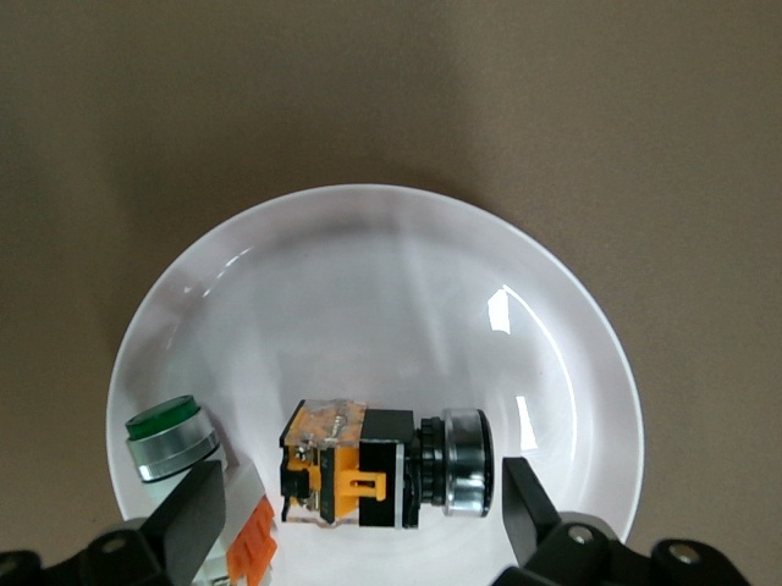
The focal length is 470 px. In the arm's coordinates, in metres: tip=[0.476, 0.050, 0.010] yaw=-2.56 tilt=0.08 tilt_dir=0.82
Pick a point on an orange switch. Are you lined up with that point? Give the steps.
Orange switch: pixel (354, 476)
Spot straight below the gripper: (362, 466)
Error right in the image: about 0.000 m
Error up in the image: about 0.007 m (measured in the arm's xy plane; from this camera angle, the point appears below the landing spot)
Image right, in the arm's axes = (cos(yaw), sin(yaw)) = (cos(-2.56), sin(-2.56)) = (-0.836, -0.549)
Image up, in the arm's axes = (-sin(yaw), cos(yaw)) = (0.549, -0.836)
Move = error right * image right + error up * image up = 0.000 * (-0.836, -0.549) + 0.007 * (0.549, -0.836) = (0.004, -0.006) m
Target = tip + move = (0.476, 0.050) + (0.004, -0.006) = (0.480, 0.044) m
Length of the move = sqrt(0.004^2 + (-0.006)^2) = 0.007 m
Lined up (within 0.02 m)? 0.007 < 0.02, so yes
